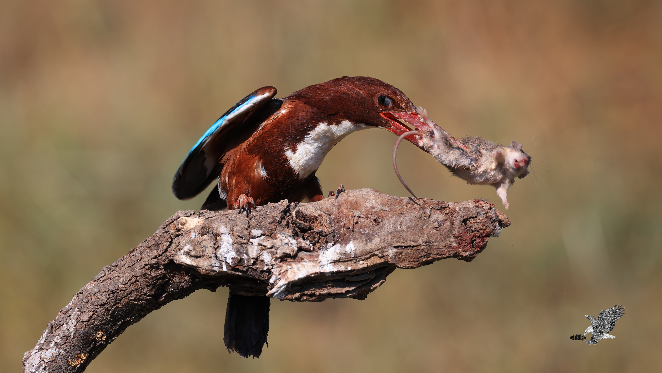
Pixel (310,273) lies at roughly 303 mm from the camera.
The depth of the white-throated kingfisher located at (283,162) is 383 mm.
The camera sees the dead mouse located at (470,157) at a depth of 316 mm.
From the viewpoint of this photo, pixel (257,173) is 385 mm away.
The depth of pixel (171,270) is 331 mm.
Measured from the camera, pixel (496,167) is 312 mm away.
